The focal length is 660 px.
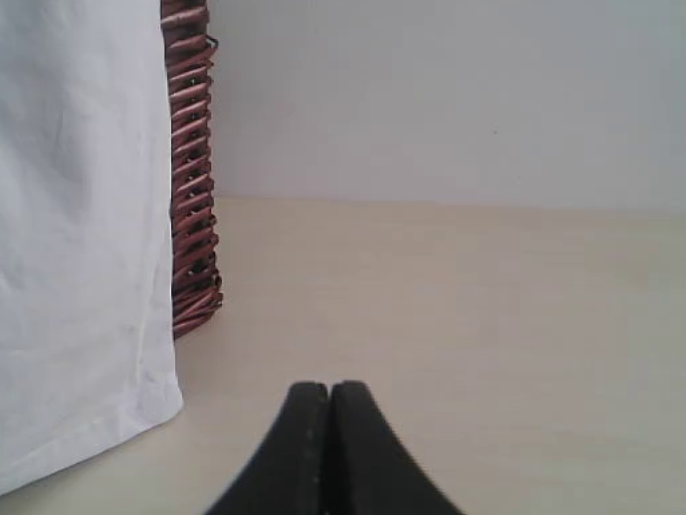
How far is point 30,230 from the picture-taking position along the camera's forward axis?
305 millimetres

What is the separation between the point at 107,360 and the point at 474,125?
0.43 m

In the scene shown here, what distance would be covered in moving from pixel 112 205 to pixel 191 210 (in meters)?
0.13

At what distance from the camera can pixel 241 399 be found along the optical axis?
0.42 meters

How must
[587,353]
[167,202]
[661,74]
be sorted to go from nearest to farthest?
[167,202] → [587,353] → [661,74]

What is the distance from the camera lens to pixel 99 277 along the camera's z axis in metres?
0.34

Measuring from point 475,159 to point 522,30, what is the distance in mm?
130

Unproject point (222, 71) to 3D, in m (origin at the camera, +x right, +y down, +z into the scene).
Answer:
(-0.119, -0.185, 0.650)

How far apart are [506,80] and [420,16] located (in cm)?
10.2

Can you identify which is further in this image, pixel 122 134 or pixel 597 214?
pixel 597 214

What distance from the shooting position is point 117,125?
0.31 metres

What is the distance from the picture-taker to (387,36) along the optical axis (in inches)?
24.43

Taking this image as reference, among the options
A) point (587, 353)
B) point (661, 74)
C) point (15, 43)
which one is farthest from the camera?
point (661, 74)

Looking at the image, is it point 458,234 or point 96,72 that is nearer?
point 96,72

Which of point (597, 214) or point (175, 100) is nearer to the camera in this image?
point (175, 100)

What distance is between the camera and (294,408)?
0.340 feet

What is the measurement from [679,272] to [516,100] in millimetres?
213

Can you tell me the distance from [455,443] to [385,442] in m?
0.32

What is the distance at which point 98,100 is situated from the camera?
30.0 cm

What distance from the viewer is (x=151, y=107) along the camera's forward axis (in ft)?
1.08

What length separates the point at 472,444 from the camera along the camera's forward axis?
393 millimetres

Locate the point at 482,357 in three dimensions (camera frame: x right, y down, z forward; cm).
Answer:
(9.8, 7.0, 46.8)

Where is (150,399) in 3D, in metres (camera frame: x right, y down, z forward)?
(-0.117, 0.086, 0.399)
